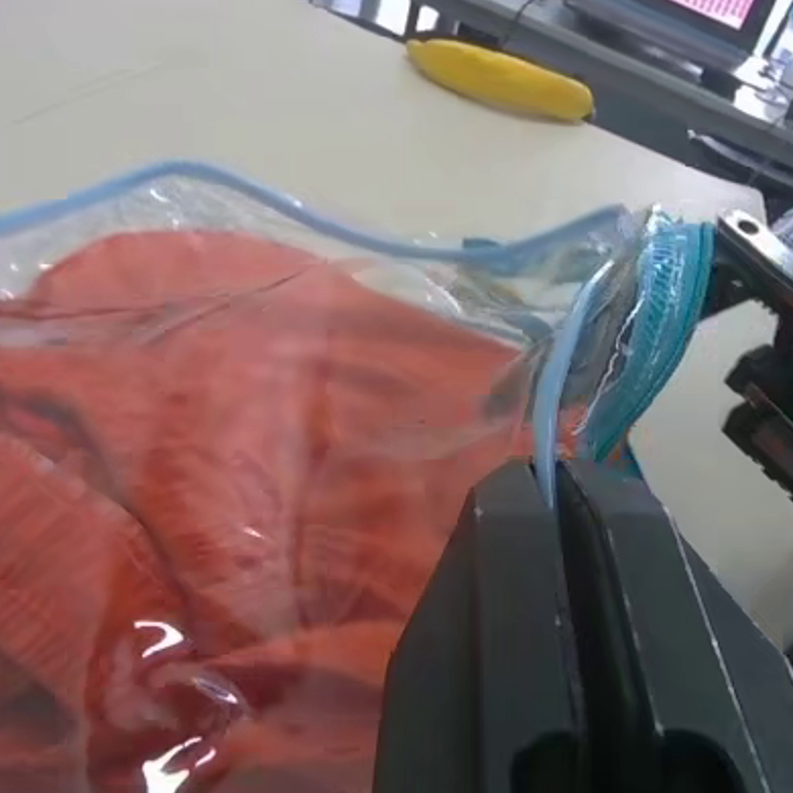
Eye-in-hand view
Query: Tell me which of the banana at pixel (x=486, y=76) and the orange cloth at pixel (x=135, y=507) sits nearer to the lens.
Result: The orange cloth.
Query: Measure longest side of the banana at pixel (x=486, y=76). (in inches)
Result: Approximately 6.0 in.
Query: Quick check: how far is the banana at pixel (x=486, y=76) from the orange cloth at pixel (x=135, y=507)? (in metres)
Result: Approximately 0.548 m.
